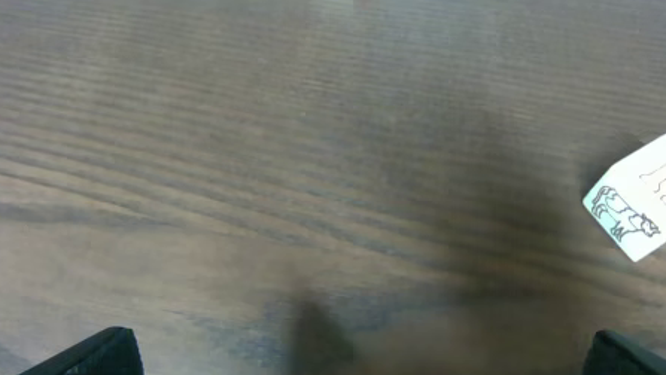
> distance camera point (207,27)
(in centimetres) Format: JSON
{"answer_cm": 25.2}
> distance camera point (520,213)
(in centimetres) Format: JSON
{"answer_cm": 19.3}
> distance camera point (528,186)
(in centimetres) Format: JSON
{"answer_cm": 19.8}
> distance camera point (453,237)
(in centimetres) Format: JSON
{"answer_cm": 19.1}
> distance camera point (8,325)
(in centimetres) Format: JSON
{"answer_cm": 18.7}
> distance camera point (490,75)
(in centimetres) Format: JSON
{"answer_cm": 22.6}
